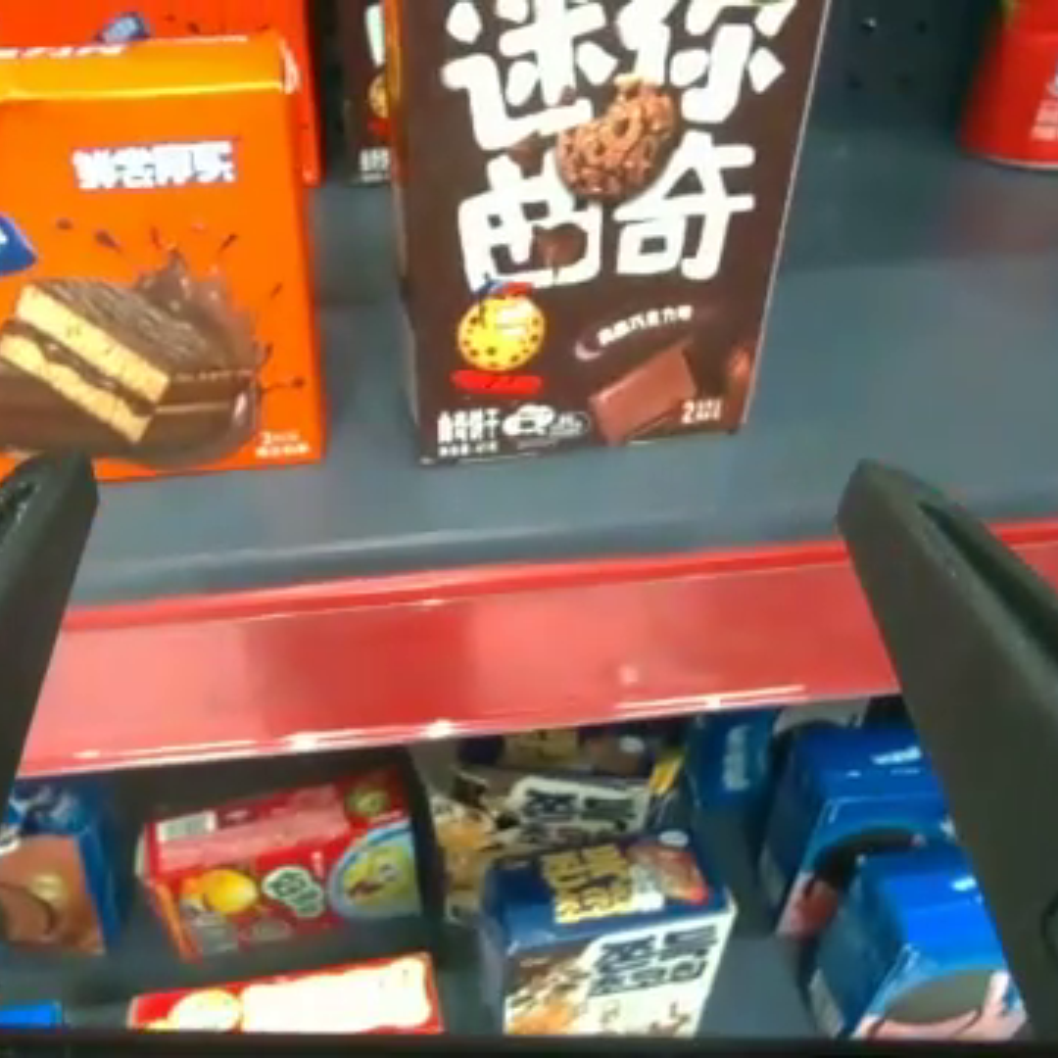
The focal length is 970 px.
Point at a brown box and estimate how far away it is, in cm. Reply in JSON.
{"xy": [598, 119], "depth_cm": 20.9}
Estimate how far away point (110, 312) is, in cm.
23.2
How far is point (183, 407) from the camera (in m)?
0.252
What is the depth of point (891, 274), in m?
0.347
